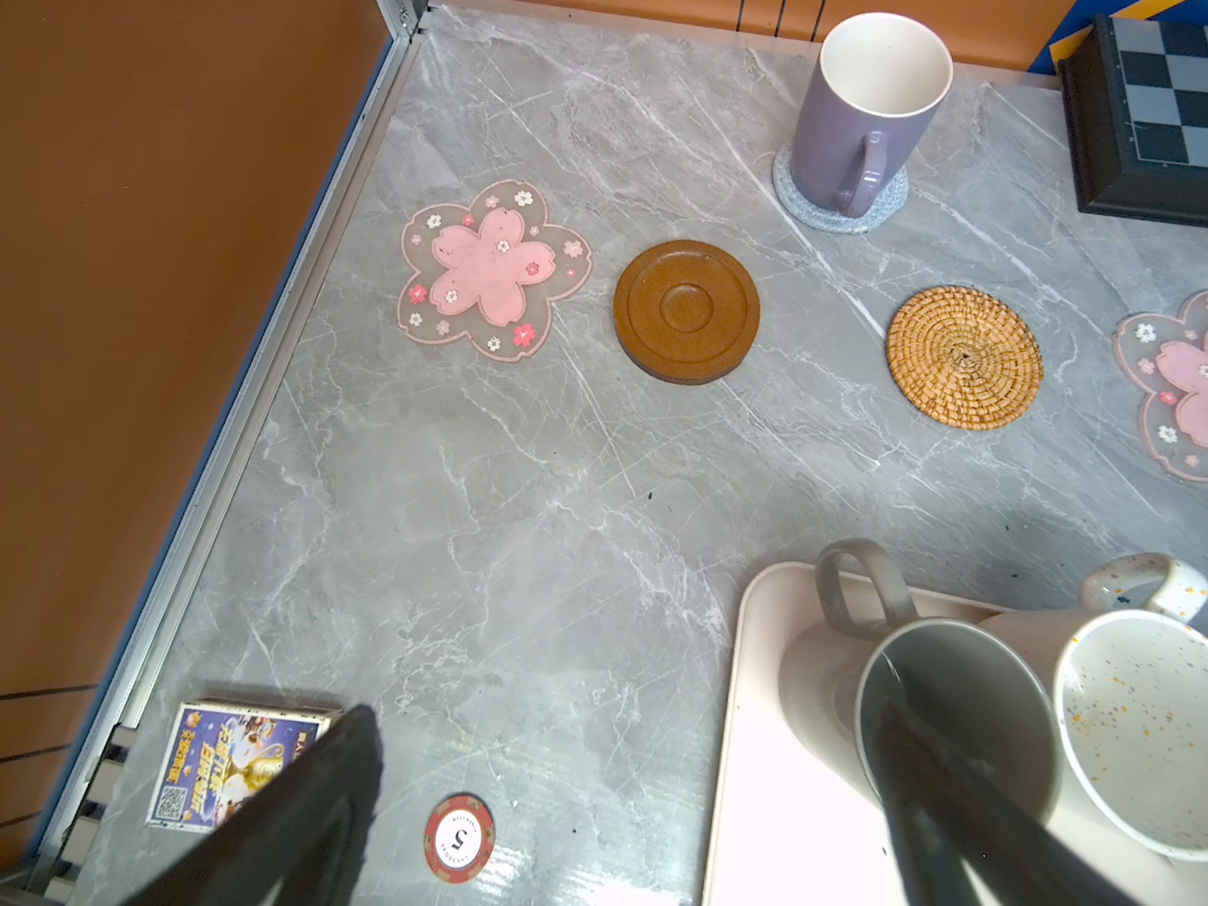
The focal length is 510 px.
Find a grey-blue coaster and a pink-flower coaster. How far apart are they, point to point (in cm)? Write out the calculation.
Grey-blue coaster: at (818, 218), depth ≈ 40.5 cm
Pink-flower coaster: at (496, 262), depth ≈ 40.1 cm
Offset in the image plane ≈ 25.8 cm
Depth offset = 40.5 − 40.1 = 0.4 cm
Distance = √(offset in the image plane² + depth offset²) = √(25.8² + 0.4²) = 25.8 cm
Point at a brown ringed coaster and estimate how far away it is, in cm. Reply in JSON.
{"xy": [964, 356], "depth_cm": 36.9}
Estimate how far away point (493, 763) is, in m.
0.302
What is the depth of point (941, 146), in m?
0.432
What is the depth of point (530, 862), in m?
0.287
